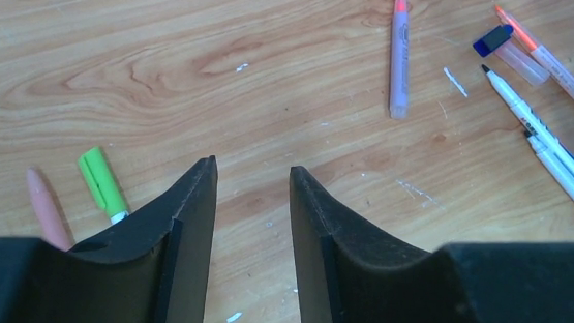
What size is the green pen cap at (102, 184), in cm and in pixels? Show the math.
Real span ≈ 3.8 cm
Endpoints: (87, 153), (116, 213)
Span in the image = √((116 − 87)² + (213 − 153)²) = 67 px
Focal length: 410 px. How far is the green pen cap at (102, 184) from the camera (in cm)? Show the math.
Distance = focal length × real span ÷ span in the image = 410 × 3.8 ÷ 67 = 23.3 cm
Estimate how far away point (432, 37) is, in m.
0.302
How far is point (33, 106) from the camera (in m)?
0.242
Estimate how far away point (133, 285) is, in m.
0.055
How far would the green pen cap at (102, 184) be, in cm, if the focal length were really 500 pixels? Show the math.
Distance = focal length × real span ÷ span in the image = 500 × 3.8 ÷ 67 = 28.4 cm
